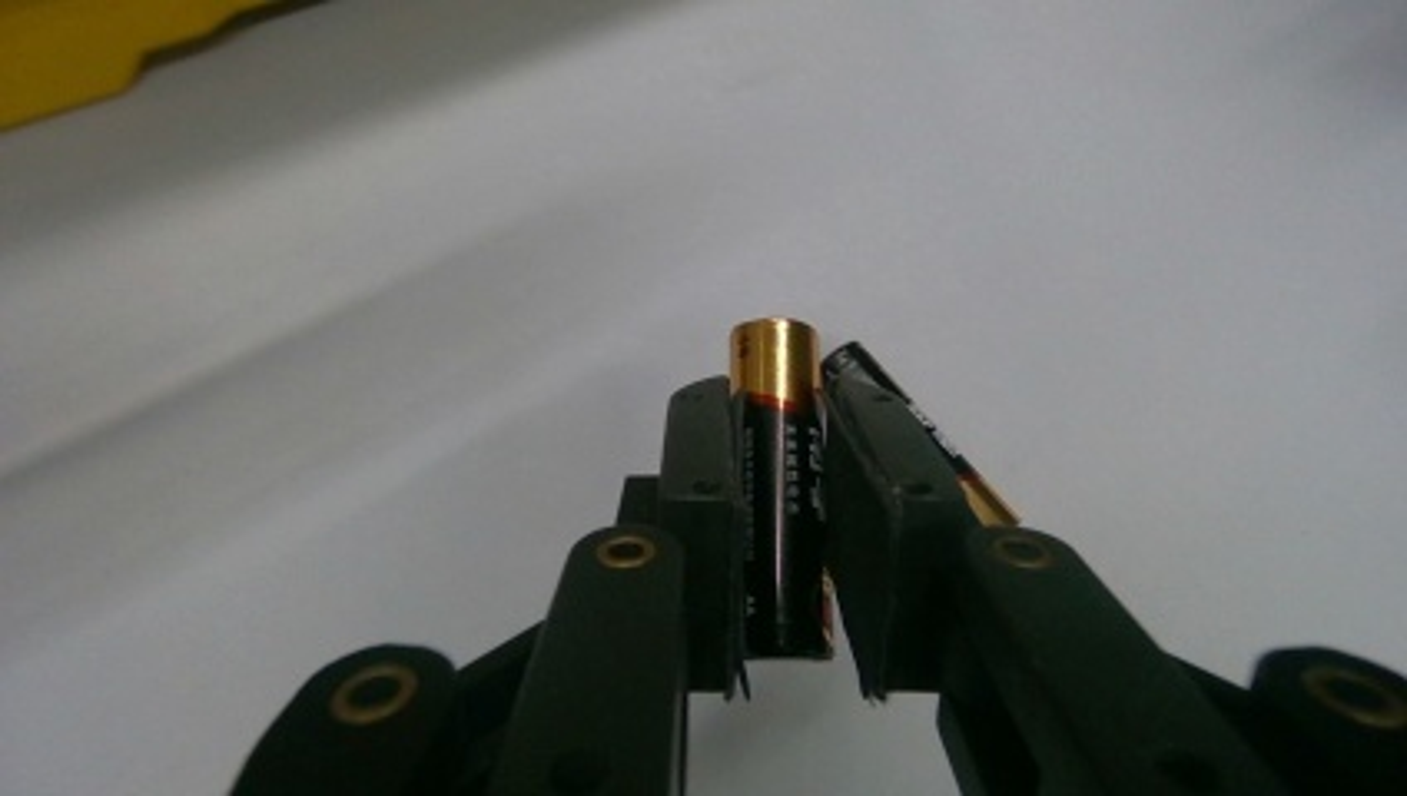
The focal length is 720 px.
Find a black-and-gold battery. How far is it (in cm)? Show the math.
Pixel: (774, 339)
Endpoints: (772, 319), (787, 654)
Apparent size = √((787 - 772)² + (654 - 319)²) = 335 px
True size ≈ 4.4 cm
Depth = focal length · true size / apparent size = 720 · 4.4 / 335 = 9.5 cm
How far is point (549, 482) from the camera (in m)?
0.14
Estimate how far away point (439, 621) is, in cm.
13.1
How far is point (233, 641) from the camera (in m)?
0.13
